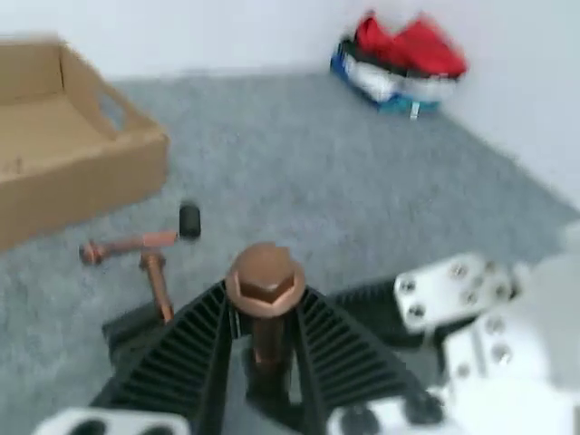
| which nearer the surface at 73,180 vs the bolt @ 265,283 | The bolt @ 265,283 |
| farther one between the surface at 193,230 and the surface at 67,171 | The surface at 193,230 |
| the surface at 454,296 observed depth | 0.143 meters |
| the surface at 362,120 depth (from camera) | 0.622 meters |
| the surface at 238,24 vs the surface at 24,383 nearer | The surface at 24,383 |
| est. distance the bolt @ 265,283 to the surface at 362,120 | 0.558 meters |
